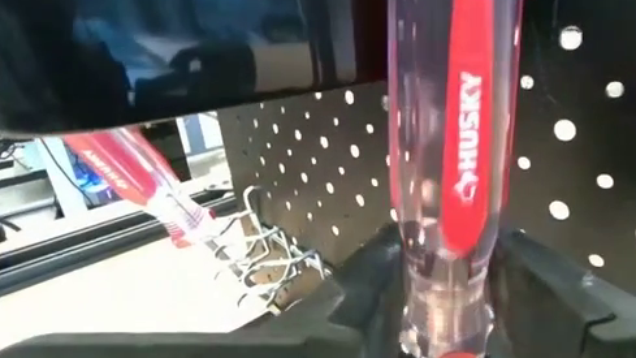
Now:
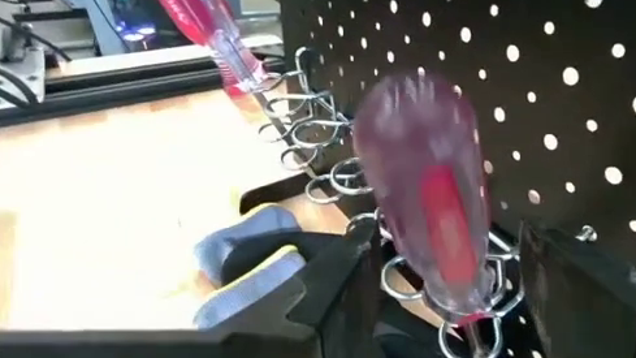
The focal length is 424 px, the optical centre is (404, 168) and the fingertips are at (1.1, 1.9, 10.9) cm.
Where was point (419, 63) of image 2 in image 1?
[356, 191]
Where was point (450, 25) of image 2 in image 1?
[376, 155]
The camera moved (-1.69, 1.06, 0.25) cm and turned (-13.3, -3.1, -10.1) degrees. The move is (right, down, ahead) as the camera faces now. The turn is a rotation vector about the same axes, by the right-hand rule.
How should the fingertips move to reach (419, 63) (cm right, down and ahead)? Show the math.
In image 1: (356, 191)
Lens distortion: small
Without the rotation = (356, 191) rotated by (13.3, 3.1, 10.1) degrees = (384, 85)
Disparity in x = 384 − 419 = -35 px
Pixels from centre = 384 − 404 = -20 px
Depth = (focal length × move right − pixels from centre × move ahead) ÷ disparity = (424 × (-1.69) − (-20) × 0.25) ÷ (-35) = (-716.56 − (-5)) ÷ (-35) = -711.56 ÷ (-35) = 20.3 cm
Right of the camera = (x − centre x) × depth ÷ focal length = (419 − 404) × 20.3 ÷ 424 = 0.7 cm
Down from the camera = (y − centre y) × depth ÷ focal length = (63 − 168) × 20.3 ÷ 424 = -5.0 cm
Offset = (right, down, depth) − fingertips = (0.7, -5.0, 20.3) − (1.1, 1.9, 10.9) = (-0.4, -6.9, 9.4) cm
Would the fingertips close on that exact spot? no
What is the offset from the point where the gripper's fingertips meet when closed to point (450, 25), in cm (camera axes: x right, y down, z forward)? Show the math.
In image 1: (376, 155)
Lens distortion: small
Without the rotation = (376, 155) rotated by (13.3, 3.1, 10.1) degrees = (410, 52)
Disparity in x = 410 − 450 = -40 px
Pixels from centre = 410 − 404 = 6 px
Depth = (focal length × move right − pixels from centre × move ahead) ÷ disparity = (424 × (-1.69) − 6 × 0.25) ÷ (-40) = (-716.56 − 1.5) ÷ (-40) = -718.06 ÷ (-40) = 18.0 cm
Right of the camera = (x − centre x) × depth ÷ focal length = (450 − 404) × 18.0 ÷ 424 = 2.0 cm
Down from the camera = (y − centre y) × depth ÷ focal length = (25 − 168) × 18.0 ÷ 424 = -6.1 cm
Offset = (right, down, depth) − fingertips = (2.0, -6.1, 18.0) − (1.1, 1.9, 10.9) = (0.9, -8.0, 7.1) cm
Would the fingertips close on that exact spot? no
